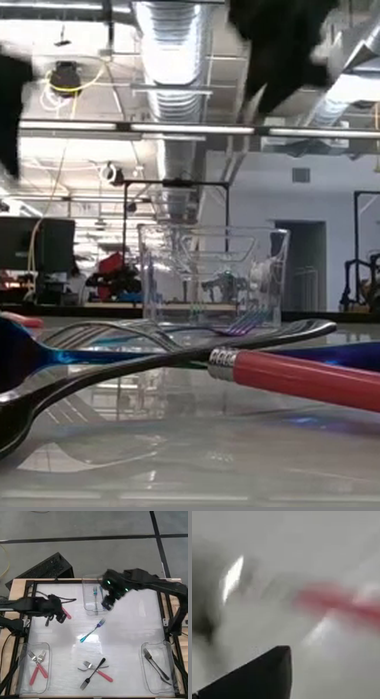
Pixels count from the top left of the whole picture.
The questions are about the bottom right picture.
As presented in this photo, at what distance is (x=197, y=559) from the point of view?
0.299 meters

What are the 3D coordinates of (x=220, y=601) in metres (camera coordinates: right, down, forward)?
(-0.045, -0.003, 0.288)

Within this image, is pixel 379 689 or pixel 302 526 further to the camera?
pixel 302 526

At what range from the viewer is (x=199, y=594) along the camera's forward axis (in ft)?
0.957

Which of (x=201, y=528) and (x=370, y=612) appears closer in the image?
(x=370, y=612)

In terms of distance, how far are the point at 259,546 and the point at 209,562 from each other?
39 millimetres

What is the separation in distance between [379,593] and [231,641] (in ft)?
0.364

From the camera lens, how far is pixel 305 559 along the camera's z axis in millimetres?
285

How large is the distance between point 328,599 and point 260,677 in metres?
0.192

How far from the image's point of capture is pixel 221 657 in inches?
10.97

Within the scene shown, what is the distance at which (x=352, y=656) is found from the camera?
262 mm

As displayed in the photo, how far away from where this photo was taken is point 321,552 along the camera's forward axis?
11.17 inches

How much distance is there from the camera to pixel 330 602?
27.4cm

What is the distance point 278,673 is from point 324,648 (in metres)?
0.174

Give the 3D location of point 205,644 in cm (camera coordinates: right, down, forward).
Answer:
(-5.5, 2.8, 28.3)

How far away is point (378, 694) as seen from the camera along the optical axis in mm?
253

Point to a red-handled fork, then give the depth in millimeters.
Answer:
(323,606), 274 millimeters
